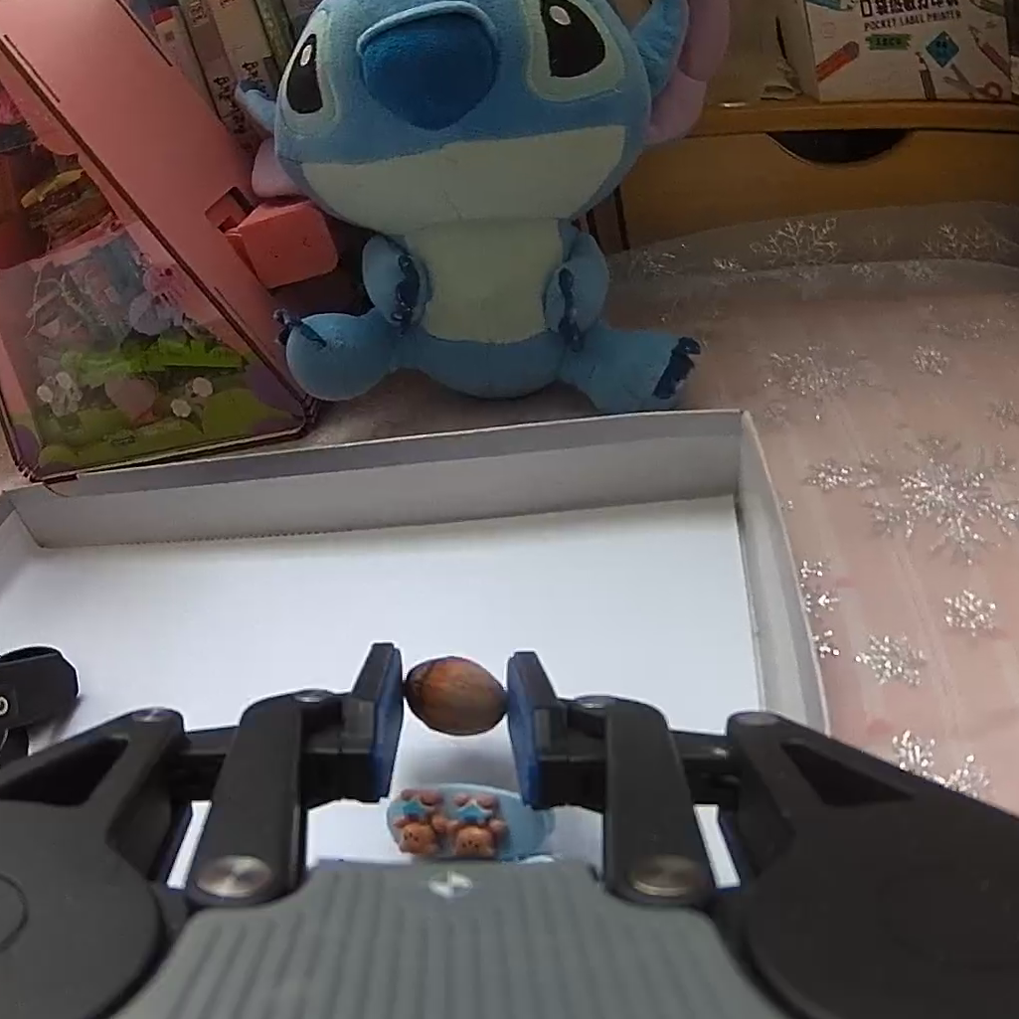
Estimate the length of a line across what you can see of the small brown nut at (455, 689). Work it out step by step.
Physical span ~ 1.6 cm
Endpoints: (455, 656), (455, 736)
Apparent span = 736 - 656 = 80 px
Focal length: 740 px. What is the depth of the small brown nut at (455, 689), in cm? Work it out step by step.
Depth = focal length * physical span / apparent span = 740 * 1.6 / 80 = 14.8 cm
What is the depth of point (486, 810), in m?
0.142
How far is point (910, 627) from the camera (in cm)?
16.8
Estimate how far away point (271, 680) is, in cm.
20.6
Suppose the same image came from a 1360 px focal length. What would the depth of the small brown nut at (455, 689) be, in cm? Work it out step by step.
Depth = focal length * physical span / apparent span = 1360 * 1.6 / 80 = 27.2 cm
